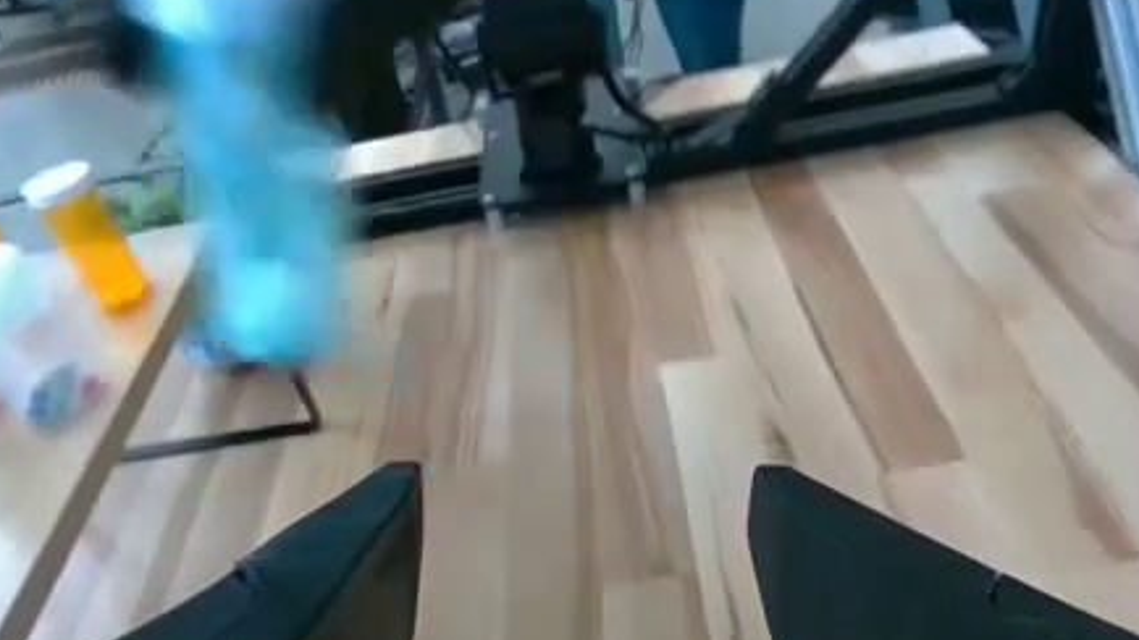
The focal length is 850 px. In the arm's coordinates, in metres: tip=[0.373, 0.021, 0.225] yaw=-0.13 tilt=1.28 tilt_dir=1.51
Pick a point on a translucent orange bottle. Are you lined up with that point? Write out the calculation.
Translucent orange bottle: pixel (61, 195)
Going straight down, the gripper lands: below the picture
Error right in the picture ≈ -0.205 m
Error up in the picture ≈ 0.230 m
Picture right, in the arm's axes = (cos(yaw), sin(yaw)) = (cos(-0.13), sin(-0.13)) = (0.992, -0.130)
Picture up, in the arm's axes = (-sin(yaw), cos(yaw)) = (0.130, 0.992)
Move = error right * picture right + error up * picture up = -0.205 * (0.992, -0.130) + 0.230 * (0.130, 0.992) = (-0.173, 0.255) m
New position = tip + move = (0.373, 0.021) + (-0.173, 0.255) = (0.200, 0.276) m
Length of the move = sqrt((-0.173)^2 + 0.255^2) = 0.308 m
Lined up (within 0.02 m)? 0.308 >= 0.02, so no
